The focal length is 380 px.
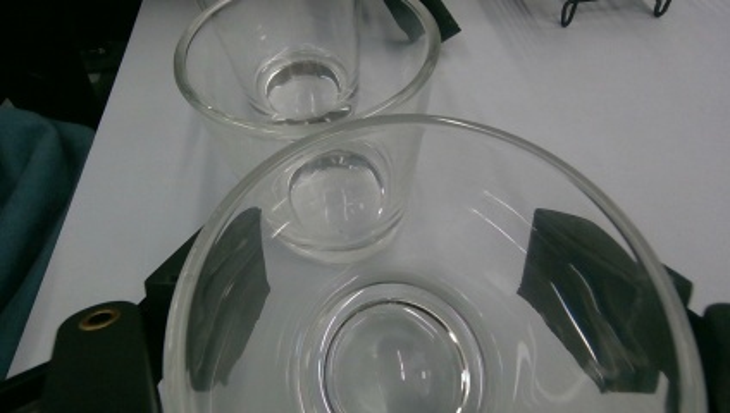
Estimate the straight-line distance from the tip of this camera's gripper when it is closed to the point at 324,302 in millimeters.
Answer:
44

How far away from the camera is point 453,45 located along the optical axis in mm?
239

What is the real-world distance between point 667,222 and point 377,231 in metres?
0.13

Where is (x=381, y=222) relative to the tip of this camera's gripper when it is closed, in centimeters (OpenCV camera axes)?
(-0.2, 0.0, 4.4)

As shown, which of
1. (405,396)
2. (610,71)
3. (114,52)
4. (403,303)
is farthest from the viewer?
(114,52)

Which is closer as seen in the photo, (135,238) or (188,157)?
(135,238)

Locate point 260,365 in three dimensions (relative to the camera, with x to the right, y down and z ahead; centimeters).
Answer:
(-3.1, 4.8, 11.3)

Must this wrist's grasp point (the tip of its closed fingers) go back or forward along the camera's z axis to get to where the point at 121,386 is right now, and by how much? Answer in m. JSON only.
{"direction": "back", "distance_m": 0.063}

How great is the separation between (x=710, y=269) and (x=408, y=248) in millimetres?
121

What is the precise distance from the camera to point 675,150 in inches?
7.23

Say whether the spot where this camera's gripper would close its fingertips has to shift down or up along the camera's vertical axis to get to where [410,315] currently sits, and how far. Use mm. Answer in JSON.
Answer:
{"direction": "down", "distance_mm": 32}

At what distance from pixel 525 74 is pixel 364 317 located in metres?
0.17

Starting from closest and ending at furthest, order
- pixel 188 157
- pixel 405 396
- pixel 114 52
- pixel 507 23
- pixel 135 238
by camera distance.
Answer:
pixel 405 396 → pixel 135 238 → pixel 188 157 → pixel 507 23 → pixel 114 52

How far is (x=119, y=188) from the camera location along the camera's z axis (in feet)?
0.61

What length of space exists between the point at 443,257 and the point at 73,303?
6.05 inches

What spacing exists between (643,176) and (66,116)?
1.406ft

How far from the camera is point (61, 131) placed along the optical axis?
0.23 m

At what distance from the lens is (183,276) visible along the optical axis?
0.241 ft

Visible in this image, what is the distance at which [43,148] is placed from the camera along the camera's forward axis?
0.666 ft

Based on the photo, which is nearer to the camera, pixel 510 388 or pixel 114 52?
pixel 510 388

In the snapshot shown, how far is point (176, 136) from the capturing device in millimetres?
205

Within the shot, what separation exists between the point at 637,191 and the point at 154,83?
0.896 ft

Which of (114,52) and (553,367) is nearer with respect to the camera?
(553,367)

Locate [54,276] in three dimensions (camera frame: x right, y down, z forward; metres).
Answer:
(-0.134, 0.030, 0.161)

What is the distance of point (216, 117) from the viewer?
0.308 feet

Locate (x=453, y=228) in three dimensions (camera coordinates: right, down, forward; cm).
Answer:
(3.7, 0.9, 15.7)

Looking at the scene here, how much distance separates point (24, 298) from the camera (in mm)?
161
